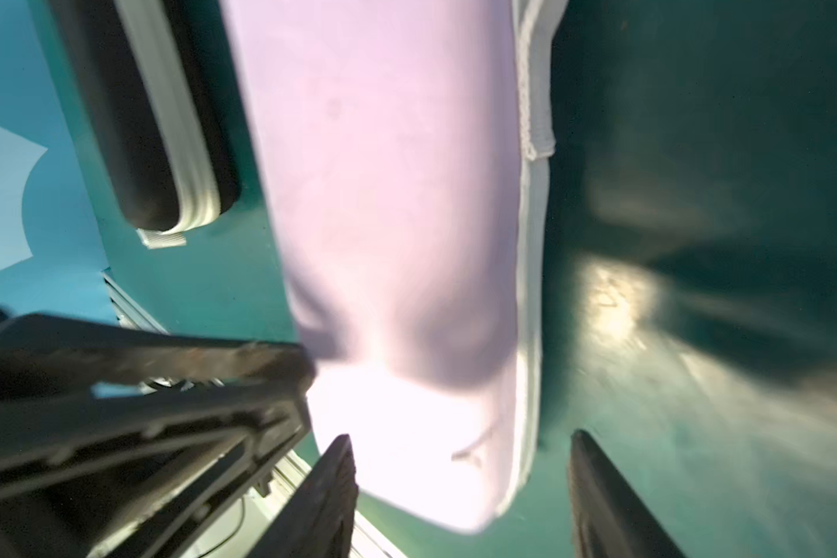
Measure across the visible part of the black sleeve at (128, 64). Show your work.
Actual size ≈ 6.4 cm
Opposite edges: (76, 82), (190, 44)
Size in pixels = √((190 - 76)² + (82 - 44)²) = 120 px
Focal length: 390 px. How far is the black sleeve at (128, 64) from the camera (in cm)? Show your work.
Depth = focal length × actual size / size in pixels = 390 × 6.4 / 120 = 20.8 cm
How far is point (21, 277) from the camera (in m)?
0.507
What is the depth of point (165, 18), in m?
0.207
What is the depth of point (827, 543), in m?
0.101
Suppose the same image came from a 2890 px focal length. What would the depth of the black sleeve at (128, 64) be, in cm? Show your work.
Depth = focal length × actual size / size in pixels = 2890 × 6.4 / 120 = 154.1 cm
